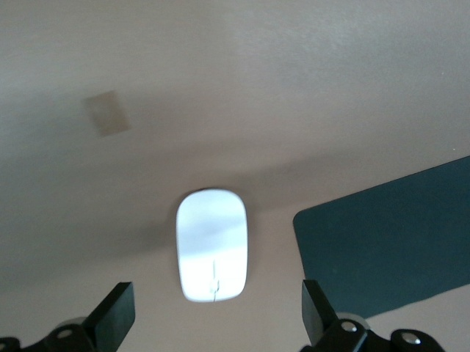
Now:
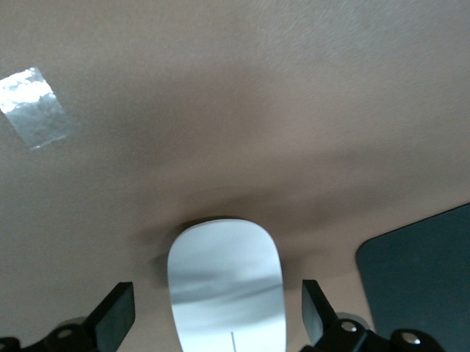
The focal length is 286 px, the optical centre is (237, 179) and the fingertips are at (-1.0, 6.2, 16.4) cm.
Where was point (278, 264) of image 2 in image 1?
[245, 220]
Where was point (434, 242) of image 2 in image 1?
[341, 215]
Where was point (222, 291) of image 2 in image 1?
[211, 232]
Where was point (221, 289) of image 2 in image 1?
[210, 231]
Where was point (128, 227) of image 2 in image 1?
[153, 191]
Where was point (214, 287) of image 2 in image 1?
[205, 229]
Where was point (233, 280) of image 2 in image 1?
[217, 226]
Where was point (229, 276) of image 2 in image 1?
[215, 224]
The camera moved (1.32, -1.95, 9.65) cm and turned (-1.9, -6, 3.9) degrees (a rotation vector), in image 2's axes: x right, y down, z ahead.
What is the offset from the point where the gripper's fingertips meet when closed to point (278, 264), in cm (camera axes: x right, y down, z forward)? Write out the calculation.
Same point in image 1: (245, 220)
Lens distortion: small
With the camera's turn undone = (245, 220) rotated by (1.9, 6, -3.9) degrees = (278, 209)
Disparity in y = 209 - 264 = -55 px
Pixels from centre = 209 - 179 = 30 px
Depth = (focal length * move down - pixels from centre * move ahead) / disparity = (286 * (-1.95) - 30 * 9.65) / (-55) = (-557.7 - 289.5) / (-55) = -847.2 / (-55) = 15.4 cm
Right of the camera = (x - centre x) * depth / focal length = (278 - 237) * 15.4 / 286 = 2.2 cm
Down from the camera = (y - centre y) * depth / focal length = (264 - 179) * 15.4 / 286 = 4.6 cm
Offset = (right, down, depth) - fingertips = (2.2, 4.6, 15.4) - (-1.0, 6.2, 16.4) = (3.2, -1.6, -1.0) cm
Would the fingertips close on that exact spot? maybe
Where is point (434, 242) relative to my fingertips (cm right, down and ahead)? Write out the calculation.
Same point in image 1: (341, 215)
Lens distortion: small
With the camera's turn undone = (341, 215) rotated by (1.9, 6, -3.9) degrees = (378, 198)
Disparity in x = 378 - 434 = -56 px
Pixels from centre = 378 - 237 = 141 px
Depth = (focal length * move right - pixels from centre * move ahead) / disparity = (286 * 1.32 - 141 * 9.65) / (-56) = (377.52 - 1360.65) / (-56) = -983.13 / (-56) = 17.6 cm
Right of the camera ~ 12.3 cm
Down from the camera ~ 3.9 cm
Offset = (right, down, depth) - fingertips = (12.3, 3.9, 17.6) - (-1.0, 6.2, 16.4) = (13.3, -2.3, 1.2) cm
Would the fingertips close on that exact spot? no
